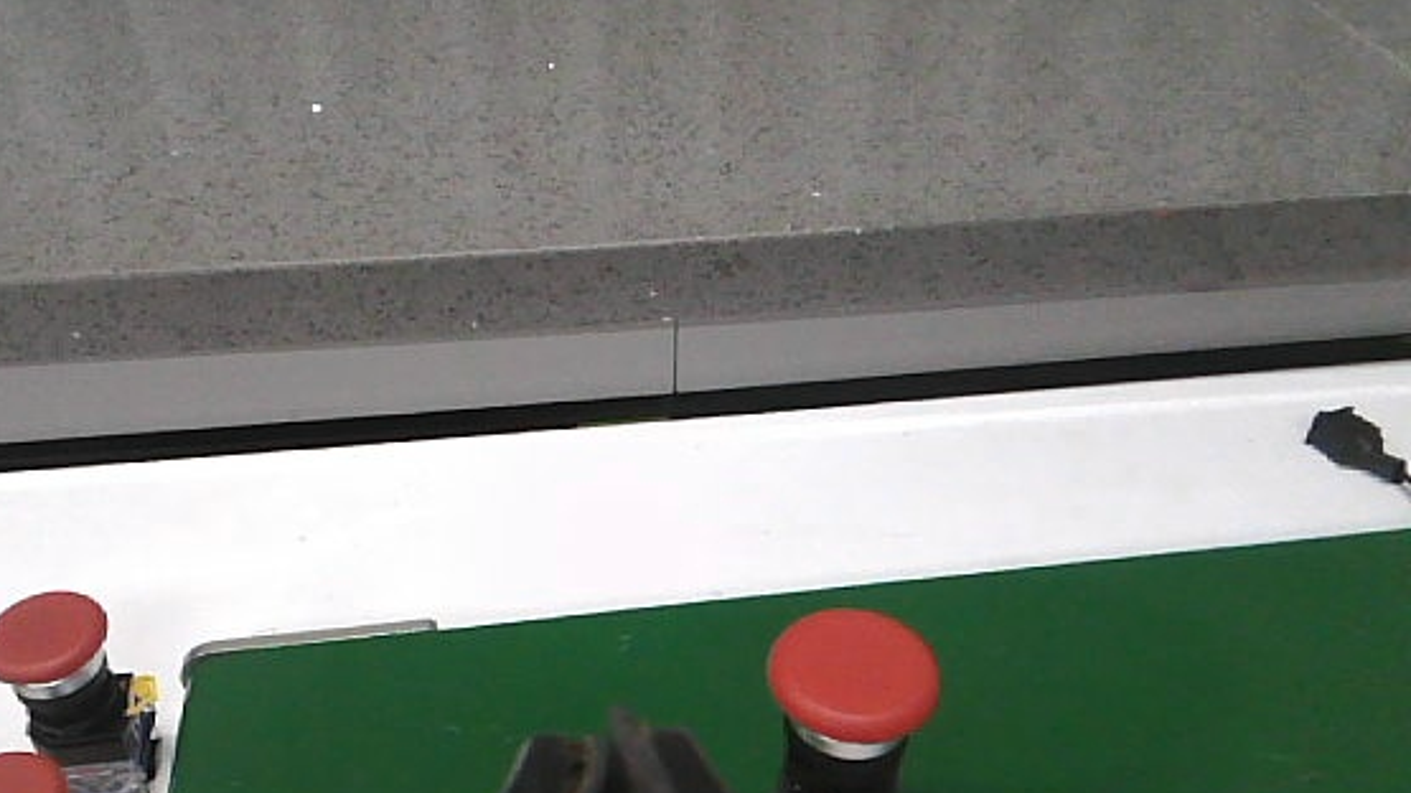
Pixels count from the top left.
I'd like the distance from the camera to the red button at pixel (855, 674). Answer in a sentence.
The red button at pixel (855, 674) is at a depth of 28.3 centimetres.
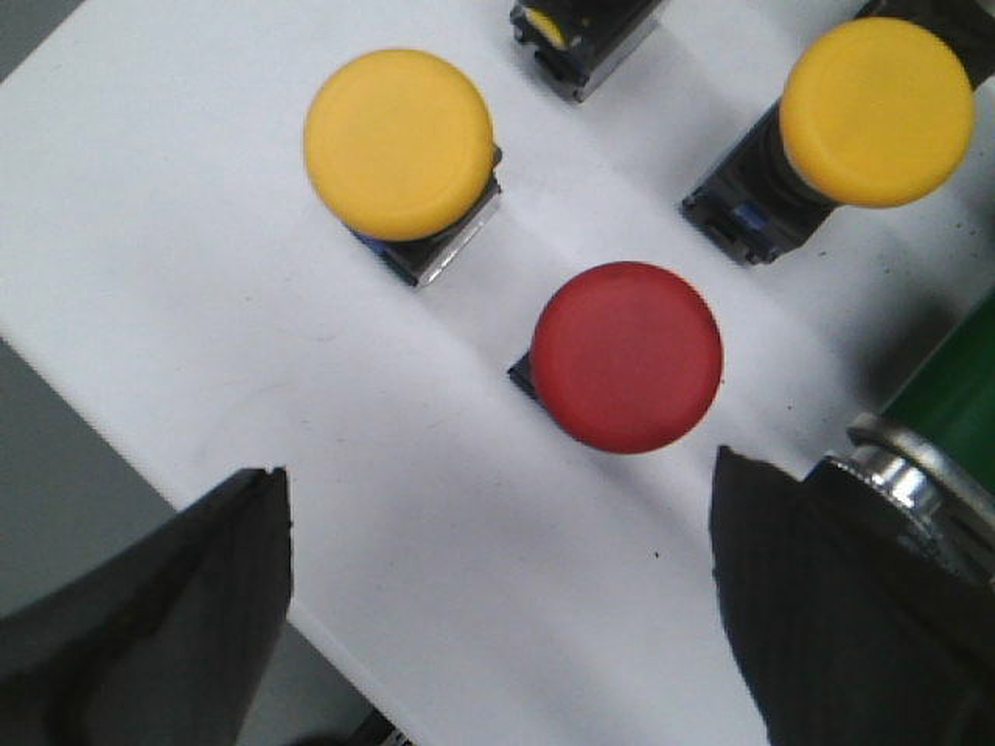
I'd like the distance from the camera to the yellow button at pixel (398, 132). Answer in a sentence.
The yellow button at pixel (398, 132) is at a depth of 15.2 centimetres.
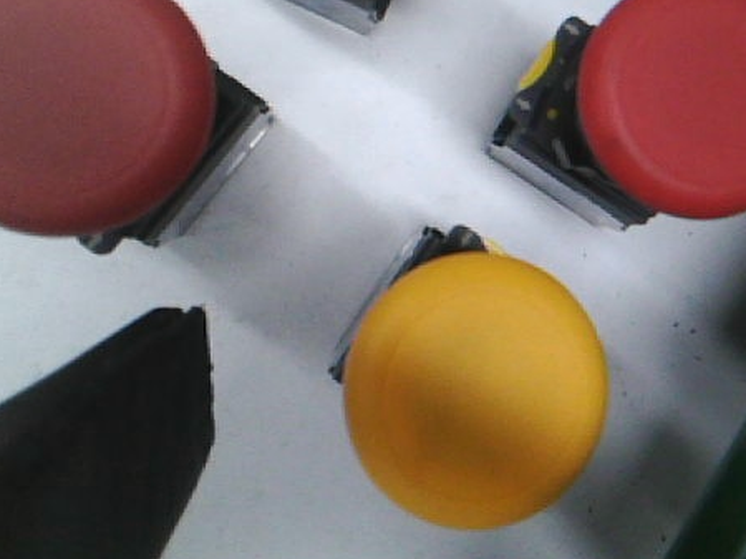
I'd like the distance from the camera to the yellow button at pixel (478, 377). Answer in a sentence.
The yellow button at pixel (478, 377) is at a depth of 11.4 centimetres.
